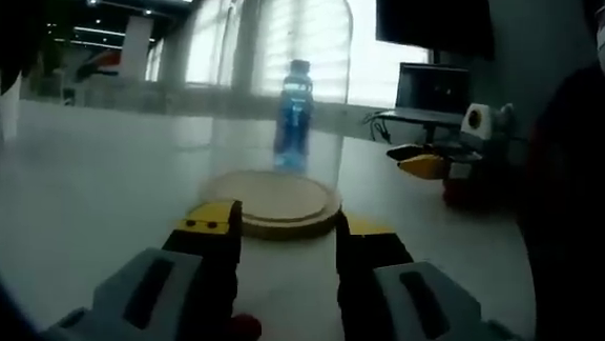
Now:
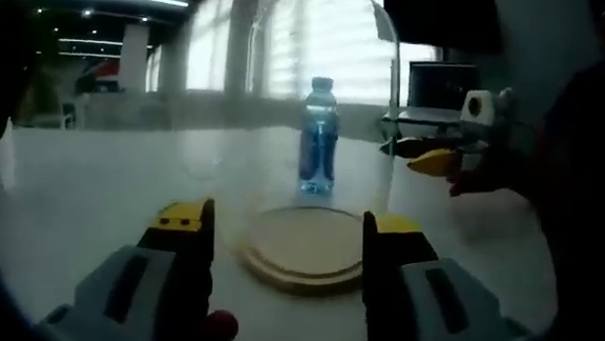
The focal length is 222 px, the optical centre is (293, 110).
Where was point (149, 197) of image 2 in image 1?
[138, 159]
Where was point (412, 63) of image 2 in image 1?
[402, 64]
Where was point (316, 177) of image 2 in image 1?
[289, 151]
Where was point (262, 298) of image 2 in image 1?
hidden
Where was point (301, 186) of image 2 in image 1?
[277, 161]
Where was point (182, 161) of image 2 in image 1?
[173, 138]
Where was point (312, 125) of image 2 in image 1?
[286, 102]
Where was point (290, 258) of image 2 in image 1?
[248, 204]
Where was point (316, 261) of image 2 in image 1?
[271, 209]
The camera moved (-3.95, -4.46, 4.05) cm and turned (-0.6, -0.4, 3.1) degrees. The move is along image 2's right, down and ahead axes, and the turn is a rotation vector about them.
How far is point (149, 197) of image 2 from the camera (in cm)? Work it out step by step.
Match in image 1: (138, 159)
Lens distortion: too large to triangulate
Depth by eye ≈ 31.0 cm
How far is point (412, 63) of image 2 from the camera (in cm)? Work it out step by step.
Match in image 1: (402, 64)
Lens distortion: too large to triangulate
Depth by eye ≈ 99.0 cm
